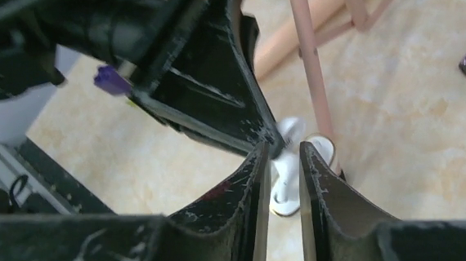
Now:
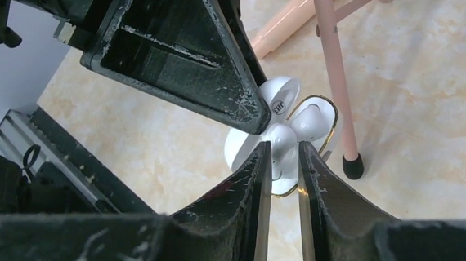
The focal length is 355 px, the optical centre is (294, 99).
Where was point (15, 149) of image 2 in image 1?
[0, 182]
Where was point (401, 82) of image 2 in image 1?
[379, 104]
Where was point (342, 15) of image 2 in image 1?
[321, 41]
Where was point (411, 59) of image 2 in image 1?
[388, 83]
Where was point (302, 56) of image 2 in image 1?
[287, 83]
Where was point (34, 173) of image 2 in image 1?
[20, 204]
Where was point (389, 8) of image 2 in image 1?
[367, 37]
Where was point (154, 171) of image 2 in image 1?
[144, 197]
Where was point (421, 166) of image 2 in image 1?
[400, 180]
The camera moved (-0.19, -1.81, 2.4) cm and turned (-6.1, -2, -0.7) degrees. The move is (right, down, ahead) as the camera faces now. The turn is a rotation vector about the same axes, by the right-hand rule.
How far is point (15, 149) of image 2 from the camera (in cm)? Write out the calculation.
Match in image 1: (0, 182)
Lens distortion: too large to triangulate
Estimated depth ≈ 62.9 cm
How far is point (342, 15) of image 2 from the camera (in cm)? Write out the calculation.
Match in image 1: (321, 41)
Lens distortion: small
Without the rotation = (321, 41) rotated by (6.1, 2, 0.7) degrees = (335, 2)
Disparity in y = 2 - 15 = -13 px
Pixels from centre = 2 - 99 = -97 px
Depth = (focal length · move down - pixels from centre · move ahead) / disparity = (355 · (-1.81) - (-97) · 2.4) / (-13) = (-642.55 - (-232.8)) / (-13) = -409.75 / (-13) = 31.5 cm
